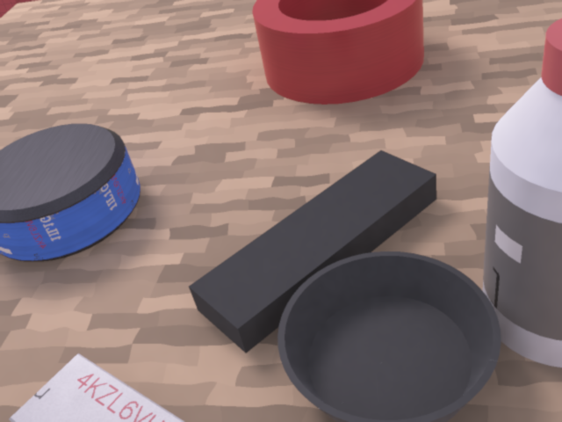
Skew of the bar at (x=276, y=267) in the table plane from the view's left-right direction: 41 deg
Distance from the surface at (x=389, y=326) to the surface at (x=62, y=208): 0.164m
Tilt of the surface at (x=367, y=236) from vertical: 0 deg
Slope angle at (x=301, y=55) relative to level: 90 deg
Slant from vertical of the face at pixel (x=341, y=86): 0 deg
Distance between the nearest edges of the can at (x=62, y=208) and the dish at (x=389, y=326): 0.121m
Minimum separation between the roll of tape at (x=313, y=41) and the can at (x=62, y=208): 0.113m
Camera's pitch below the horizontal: 39 deg
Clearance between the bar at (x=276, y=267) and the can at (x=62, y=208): 0.076m
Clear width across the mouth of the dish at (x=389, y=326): 0.074m
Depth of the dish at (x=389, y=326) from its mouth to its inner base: 0.017m
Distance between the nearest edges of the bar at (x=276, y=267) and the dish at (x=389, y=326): 0.007m
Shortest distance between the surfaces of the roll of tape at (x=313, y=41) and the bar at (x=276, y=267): 0.079m
